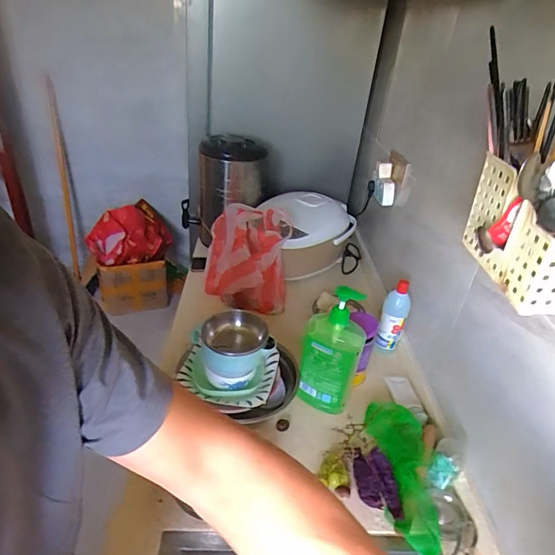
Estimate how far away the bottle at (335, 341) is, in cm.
80.8
